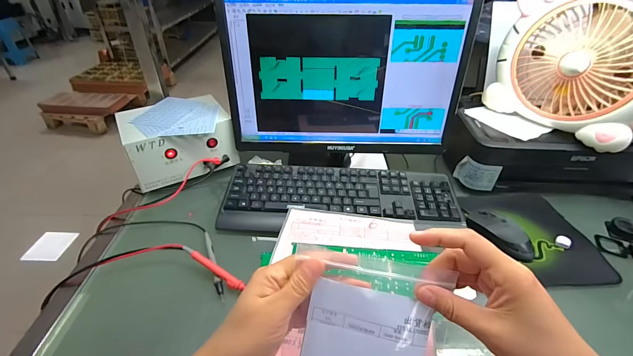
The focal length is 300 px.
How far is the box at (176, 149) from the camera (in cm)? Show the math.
Opposite edges: (126, 154), (231, 122)
Physical size: about 23.5 cm
Size in pixels = sqrt((231 - 126)^2 + (154 - 122)^2) = 110 px
Distance = focal length * physical size / size in pixels = 300 * 23.5 / 110 = 64.1 cm
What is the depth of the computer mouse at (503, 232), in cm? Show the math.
Opposite edges: (463, 208), (534, 258)
Physical size: about 14.8 cm
Size in pixels = sqrt((534 - 463)^2 + (258 - 208)^2) = 87 px
Distance = focal length * physical size / size in pixels = 300 * 14.8 / 87 = 51.0 cm
